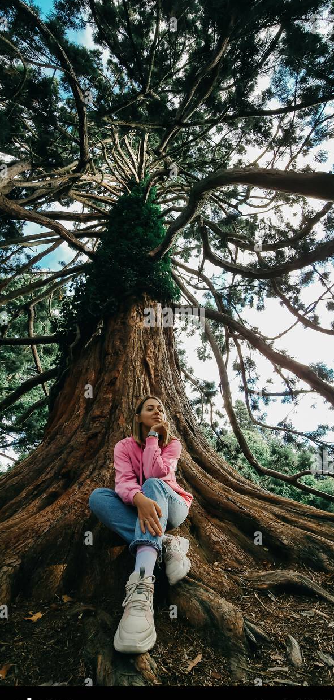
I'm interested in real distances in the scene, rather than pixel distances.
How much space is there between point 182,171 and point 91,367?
12.6ft

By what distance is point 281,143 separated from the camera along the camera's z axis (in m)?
3.48

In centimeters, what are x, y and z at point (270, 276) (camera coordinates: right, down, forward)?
(91, -64, 300)

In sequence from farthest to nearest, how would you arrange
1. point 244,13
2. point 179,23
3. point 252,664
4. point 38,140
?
point 38,140 → point 179,23 → point 244,13 → point 252,664

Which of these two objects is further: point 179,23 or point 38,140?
point 38,140

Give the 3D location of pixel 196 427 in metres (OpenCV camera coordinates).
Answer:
(0.28, 0.72, 3.24)

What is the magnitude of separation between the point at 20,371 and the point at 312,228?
792 cm

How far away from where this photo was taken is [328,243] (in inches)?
106

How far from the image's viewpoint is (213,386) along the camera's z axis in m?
5.97

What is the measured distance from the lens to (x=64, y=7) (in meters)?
2.86

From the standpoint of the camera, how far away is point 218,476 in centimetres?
279

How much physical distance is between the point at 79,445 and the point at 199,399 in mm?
3937

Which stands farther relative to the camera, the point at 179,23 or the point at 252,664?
the point at 179,23

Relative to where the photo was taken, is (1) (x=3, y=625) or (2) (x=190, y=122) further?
(2) (x=190, y=122)

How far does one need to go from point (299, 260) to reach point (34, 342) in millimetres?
3036

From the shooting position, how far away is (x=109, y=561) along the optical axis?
1855 mm

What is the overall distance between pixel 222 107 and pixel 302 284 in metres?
1.90

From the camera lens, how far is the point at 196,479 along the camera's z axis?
101 inches

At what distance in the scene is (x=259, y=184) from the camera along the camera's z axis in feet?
8.27

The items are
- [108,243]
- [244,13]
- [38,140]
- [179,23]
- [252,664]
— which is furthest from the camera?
[108,243]

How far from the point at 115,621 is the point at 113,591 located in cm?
19

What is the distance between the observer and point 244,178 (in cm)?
258

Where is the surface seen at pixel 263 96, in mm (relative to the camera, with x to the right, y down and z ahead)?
(912, -2404, 3213)
